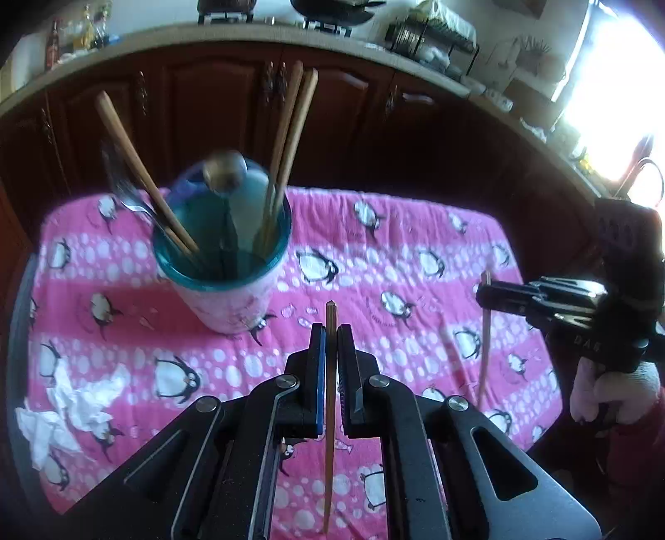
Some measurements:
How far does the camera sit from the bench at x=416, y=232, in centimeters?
39.6 centimeters.

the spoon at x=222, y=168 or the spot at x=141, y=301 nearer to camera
The spoon at x=222, y=168.

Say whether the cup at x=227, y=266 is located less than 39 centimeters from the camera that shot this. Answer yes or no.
Yes.

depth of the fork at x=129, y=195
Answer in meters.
0.140 meters.

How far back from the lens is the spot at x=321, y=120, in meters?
0.784 meters.

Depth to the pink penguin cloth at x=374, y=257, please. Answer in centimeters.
37.4 centimeters.

